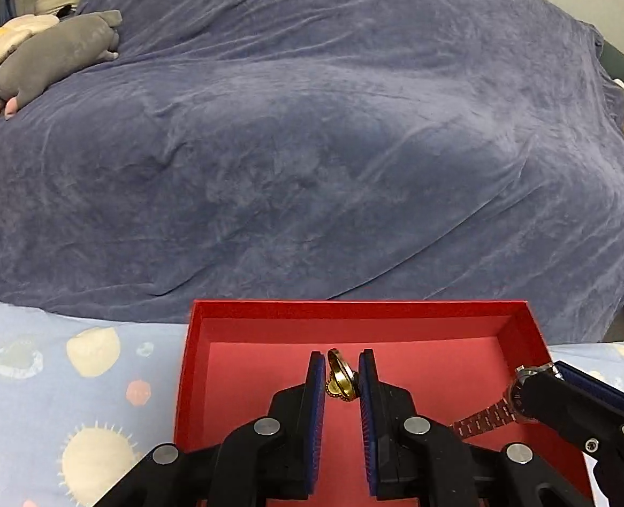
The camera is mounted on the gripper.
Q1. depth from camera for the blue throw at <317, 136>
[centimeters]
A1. About 55cm.

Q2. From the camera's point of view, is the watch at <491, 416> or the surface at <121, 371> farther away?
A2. I'd go with the surface at <121, 371>.

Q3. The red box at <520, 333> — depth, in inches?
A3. Roughly 8in from the viewpoint.

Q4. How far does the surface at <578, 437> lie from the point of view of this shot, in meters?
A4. I'd estimate 0.07m.

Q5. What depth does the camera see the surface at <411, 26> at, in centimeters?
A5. 74cm, roughly.

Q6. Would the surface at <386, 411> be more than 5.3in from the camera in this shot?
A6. no

